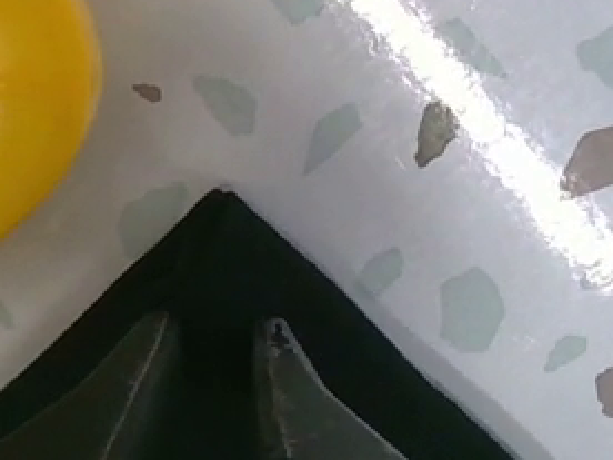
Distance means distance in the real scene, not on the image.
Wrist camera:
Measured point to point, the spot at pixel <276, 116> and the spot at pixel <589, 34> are 58 mm apart.
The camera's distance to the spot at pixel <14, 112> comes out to 90 mm.
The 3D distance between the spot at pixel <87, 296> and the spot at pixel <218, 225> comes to 30 mm.
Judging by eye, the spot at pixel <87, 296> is 164 mm from the camera.
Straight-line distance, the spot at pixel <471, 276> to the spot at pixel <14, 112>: 103 mm.
